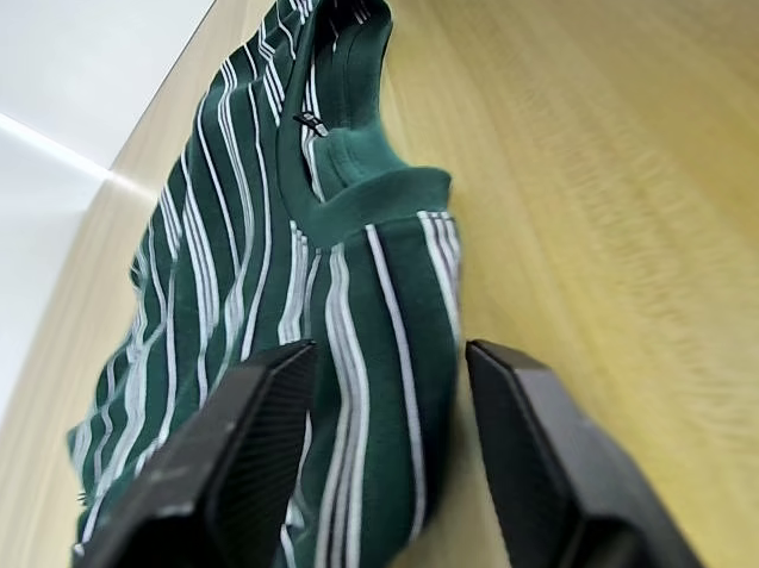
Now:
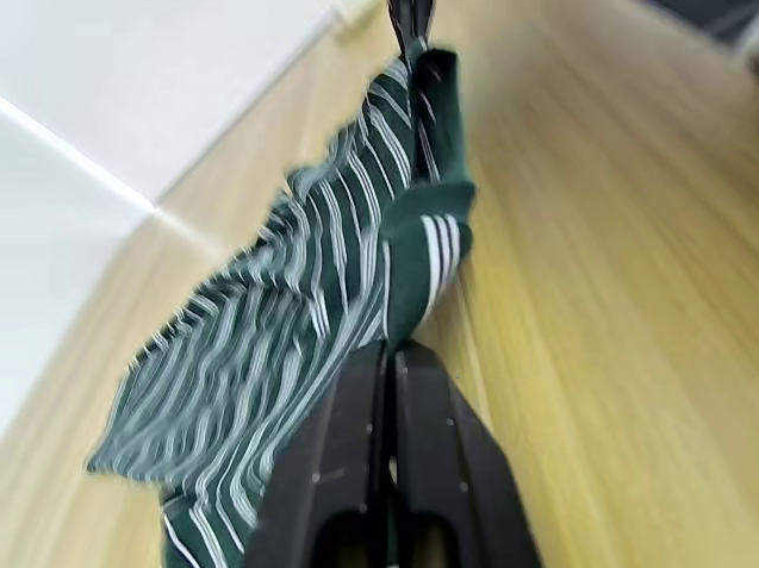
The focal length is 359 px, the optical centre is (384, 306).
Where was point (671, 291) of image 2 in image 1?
out of view
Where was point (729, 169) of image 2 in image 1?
out of view
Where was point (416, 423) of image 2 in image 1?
on the gripper
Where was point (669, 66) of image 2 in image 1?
out of view
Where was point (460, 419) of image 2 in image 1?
on the gripper
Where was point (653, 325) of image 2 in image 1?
out of view
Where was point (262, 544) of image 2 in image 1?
on the gripper
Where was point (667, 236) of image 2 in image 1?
out of view
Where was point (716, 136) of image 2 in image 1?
out of view
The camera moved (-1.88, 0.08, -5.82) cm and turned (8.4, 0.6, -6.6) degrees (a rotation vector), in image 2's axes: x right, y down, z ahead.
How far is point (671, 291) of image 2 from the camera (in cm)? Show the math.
Match in image 1: out of view, so can't triangulate
Estimated depth ≈ 12.5 cm
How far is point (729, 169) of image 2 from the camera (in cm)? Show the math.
Match in image 1: out of view, so can't triangulate
Estimated depth ≈ 13.4 cm
